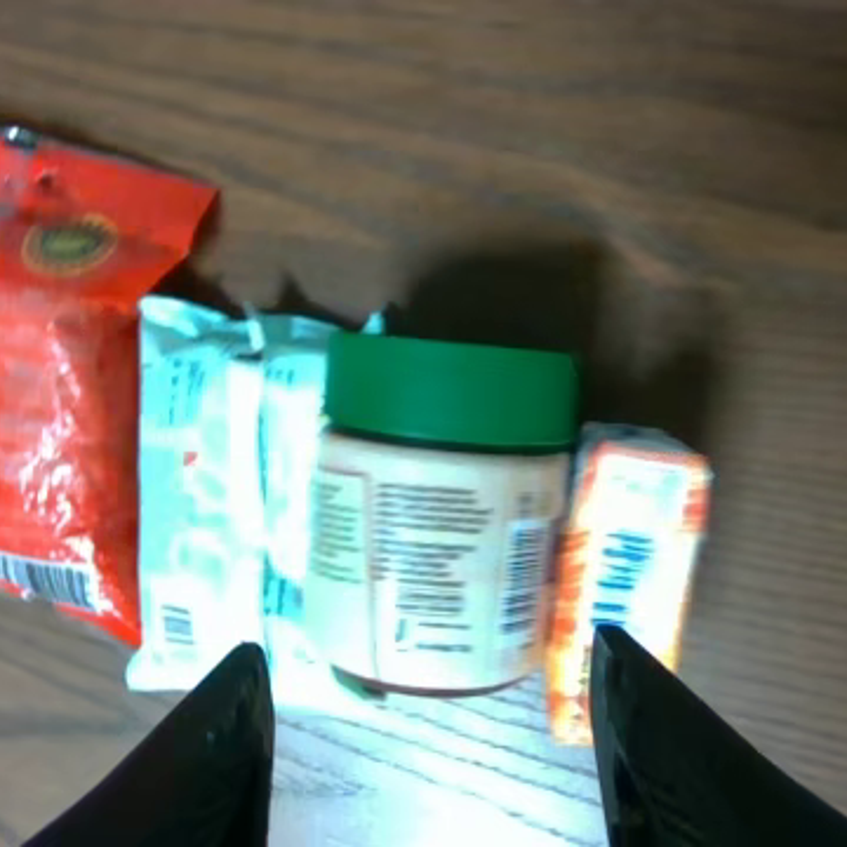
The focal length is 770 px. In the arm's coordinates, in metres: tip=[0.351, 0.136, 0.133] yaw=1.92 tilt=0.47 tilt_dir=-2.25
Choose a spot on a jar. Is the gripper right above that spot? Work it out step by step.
Jar: pixel (443, 471)
Spot straight below the gripper: (503, 566)
Offset right in the image ≈ -0.013 m
Offset up in the image ≈ 0.021 m
Image right, in the arm's axes = (cos(yaw), sin(yaw)) = (cos(1.92), sin(1.92)) = (-0.342, 0.940)
Image up, in the arm's axes = (-sin(yaw), cos(yaw)) = (-0.940, -0.342)
Move = offset right × image right + offset up × image up = -0.013 × (-0.342, 0.940) + 0.021 × (-0.940, -0.342) = (-0.015, -0.019) m
New position = tip + move = (0.351, 0.136) + (-0.015, -0.019) = (0.336, 0.117) m
Length of the move = √((-0.015)² + (-0.019)²) = 0.024 m
Lined up (within 0.02 m)? 0.024 ≥ 0.02, so no
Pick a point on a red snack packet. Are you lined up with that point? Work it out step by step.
Red snack packet: pixel (50, 227)
Spot straight below the gripper: (503, 566)
Offset right in the image ≈ -0.154 m
Offset up in the image ≈ 0.092 m
Image right, in the arm's axes = (cos(yaw), sin(yaw)) = (cos(1.92), sin(1.92)) = (-0.342, 0.940)
Image up, in the arm's axes = (-sin(yaw), cos(yaw)) = (-0.940, -0.342)
Move = offset right × image right + offset up × image up = -0.154 × (-0.342, 0.940) + 0.092 × (-0.940, -0.342) = (-0.034, -0.176) m
New position = tip + move = (0.351, 0.136) + (-0.034, -0.176) = (0.317, -0.040) m
Length of the move = √((-0.034)² + (-0.176)²) = 0.179 m
Lined up (within 0.02 m)? 0.179 ≥ 0.02, so no
